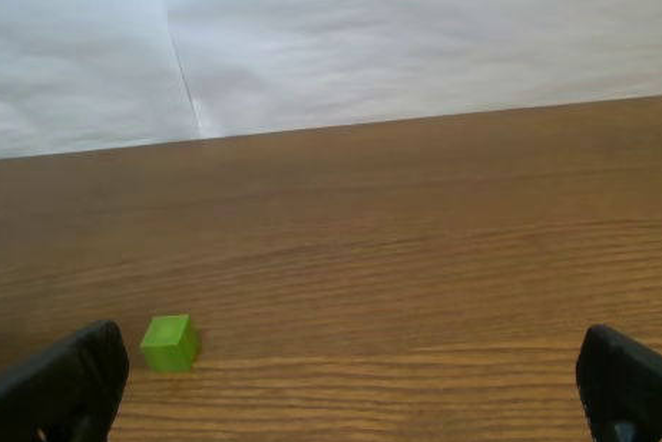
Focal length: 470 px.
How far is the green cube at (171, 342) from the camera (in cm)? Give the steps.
Physical span: about 3.7 cm
Edge pixels: (141, 342), (198, 342)
Apparent span = 198 - 141 = 57 px
Distance from the camera = focal length * physical span / apparent span = 470 * 3.7 / 57 = 30.5 cm
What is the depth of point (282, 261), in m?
0.41
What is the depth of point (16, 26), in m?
0.58
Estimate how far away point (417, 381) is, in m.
0.29
